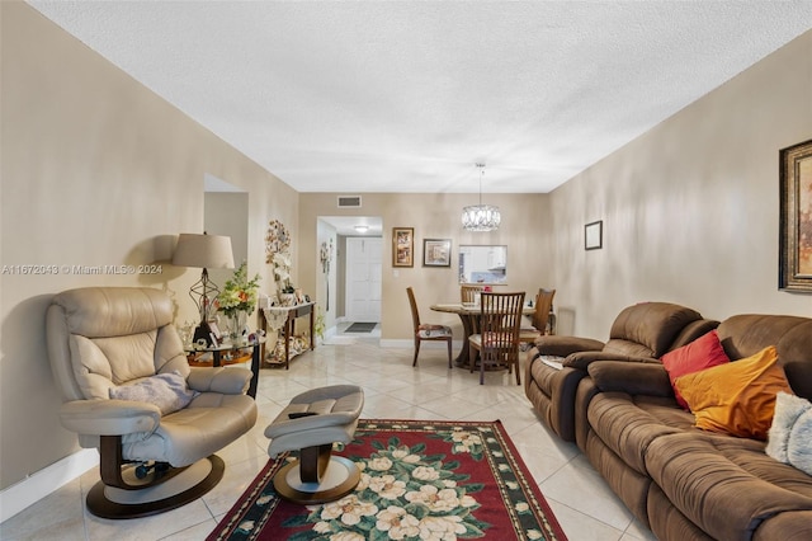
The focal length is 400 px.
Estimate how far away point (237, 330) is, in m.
3.629
